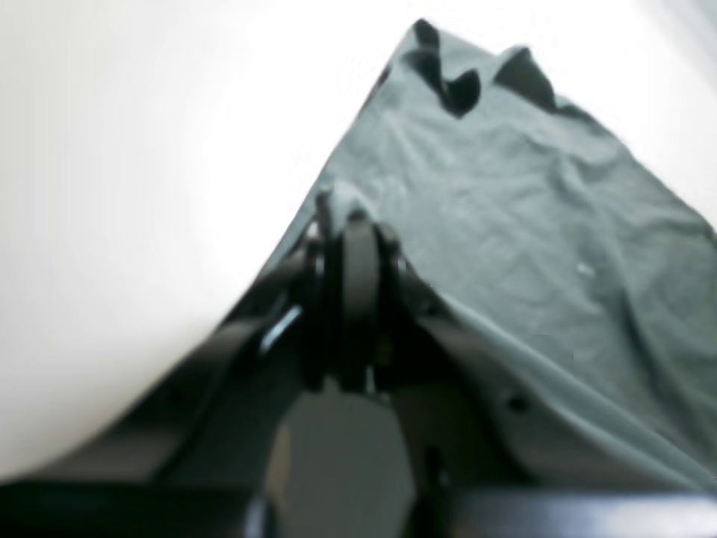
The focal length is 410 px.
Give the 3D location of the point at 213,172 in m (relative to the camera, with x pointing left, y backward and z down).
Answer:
(0.084, -0.232, -0.056)

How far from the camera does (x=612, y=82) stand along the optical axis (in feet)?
1.37

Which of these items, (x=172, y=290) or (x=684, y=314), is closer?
(x=172, y=290)

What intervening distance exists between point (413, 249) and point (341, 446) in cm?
13.2

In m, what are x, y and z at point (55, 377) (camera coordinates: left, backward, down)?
(0.140, -0.180, 0.050)

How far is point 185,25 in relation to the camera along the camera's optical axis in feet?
0.82

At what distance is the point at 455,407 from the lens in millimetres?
69

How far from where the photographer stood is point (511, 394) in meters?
0.07

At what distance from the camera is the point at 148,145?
222 mm

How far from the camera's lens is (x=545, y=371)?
30.1cm

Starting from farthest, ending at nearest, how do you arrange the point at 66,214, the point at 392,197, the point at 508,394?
the point at 392,197, the point at 66,214, the point at 508,394

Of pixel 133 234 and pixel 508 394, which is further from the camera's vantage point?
pixel 133 234

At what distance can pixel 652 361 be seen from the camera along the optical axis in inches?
13.32

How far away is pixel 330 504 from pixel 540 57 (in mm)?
405

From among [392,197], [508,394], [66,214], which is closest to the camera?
[508,394]

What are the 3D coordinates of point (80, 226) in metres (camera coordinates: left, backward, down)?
(0.140, -0.198, -0.021)

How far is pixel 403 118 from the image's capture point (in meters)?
0.29

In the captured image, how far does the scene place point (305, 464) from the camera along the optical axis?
20.8 cm

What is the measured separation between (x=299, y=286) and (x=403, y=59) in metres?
0.26

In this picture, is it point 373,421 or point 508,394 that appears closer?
point 508,394

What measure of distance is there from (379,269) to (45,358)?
0.573 ft

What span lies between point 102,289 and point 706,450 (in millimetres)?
467

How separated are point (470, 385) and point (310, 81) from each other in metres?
0.26
